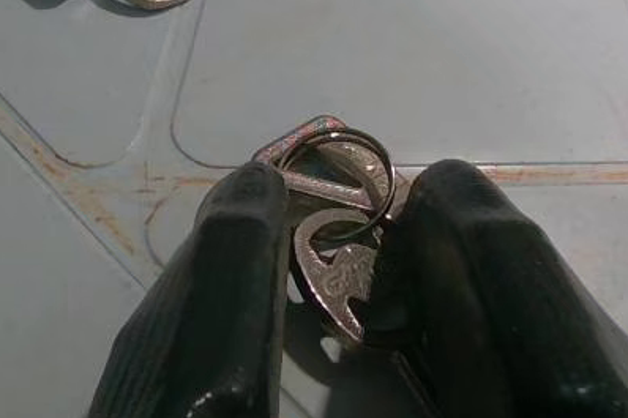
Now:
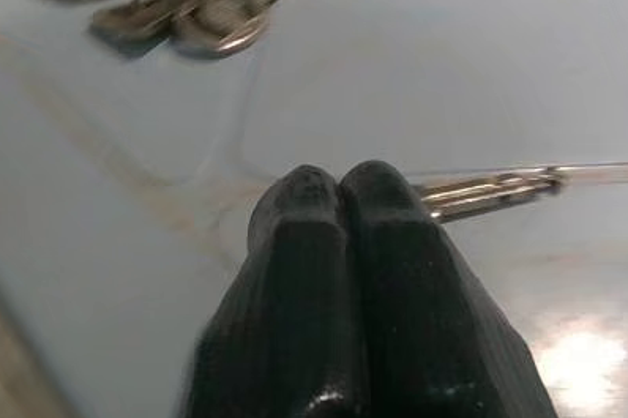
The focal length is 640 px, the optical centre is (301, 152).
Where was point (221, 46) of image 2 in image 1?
out of view
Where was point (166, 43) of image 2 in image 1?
out of view
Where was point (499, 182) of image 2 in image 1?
hidden
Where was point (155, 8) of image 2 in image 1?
out of view
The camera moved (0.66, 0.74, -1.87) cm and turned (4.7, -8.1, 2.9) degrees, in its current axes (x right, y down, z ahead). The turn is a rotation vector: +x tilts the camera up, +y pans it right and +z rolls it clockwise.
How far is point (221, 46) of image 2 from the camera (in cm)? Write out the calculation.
Match in image 1: out of view, so can't triangulate
Depth ≈ 14.7 cm
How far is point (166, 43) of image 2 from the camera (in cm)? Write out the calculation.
Match in image 1: out of view, so can't triangulate
Depth ≈ 15.1 cm
